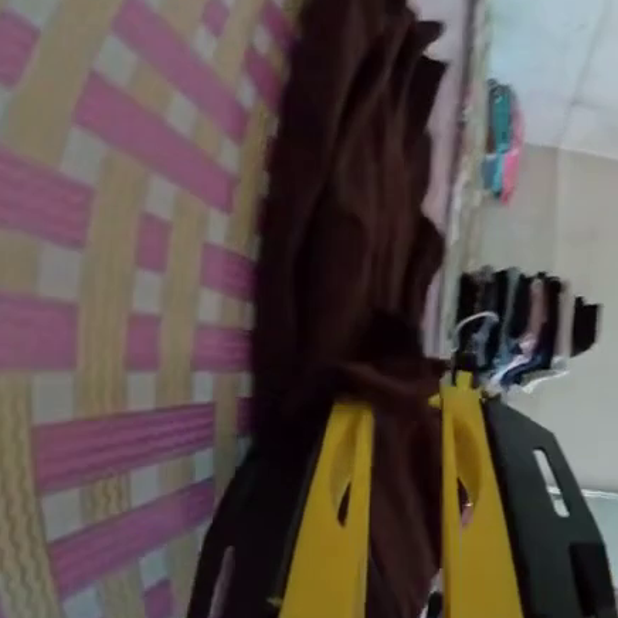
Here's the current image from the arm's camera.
If I'm looking through this camera, how far away is pixel (510,199)?
a) 3.35 meters
b) 2.28 meters
c) 4.93 meters
d) 7.26 meters

b

From the camera, how far is pixel (525,217)?
a) 8.67 meters
b) 2.24 meters
c) 4.40 meters
d) 17.07 meters

b

Length of the straight line joining pixel (550,302) and pixel (562,41)?
a) 1.40 meters
b) 0.83 meters
c) 2.33 meters

a

Not the pixel distance, the real one: how far is pixel (596,115) from pixel (510,199)?
a) 1.16 meters
b) 0.48 meters
c) 0.75 meters
d) 1.81 meters

c

Is it pixel (571,305) or pixel (562,41) that's closer to the camera?
a) pixel (571,305)
b) pixel (562,41)

a

what depth is pixel (610,386) at
a) 3.46 meters
b) 1.96 meters

b

